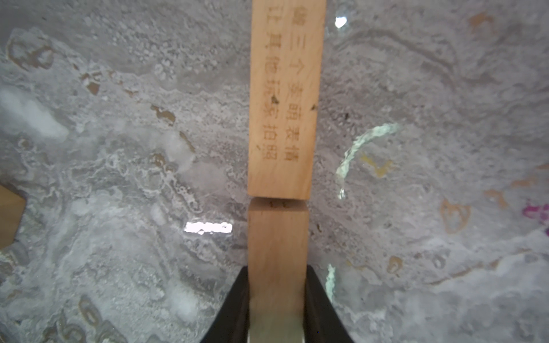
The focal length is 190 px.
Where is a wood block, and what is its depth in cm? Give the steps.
Location: (286, 23)
Endpoints: (250, 97), (317, 99)
Size in pixels = √((317 − 250)² + (99 − 97)²) = 67 px
True size ≈ 2.4 cm
Depth = focal length × true size ÷ size in pixels = 190 × 2.4 ÷ 67 = 6.8 cm
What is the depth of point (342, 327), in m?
0.061
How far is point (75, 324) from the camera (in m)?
0.110
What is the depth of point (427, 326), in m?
0.099
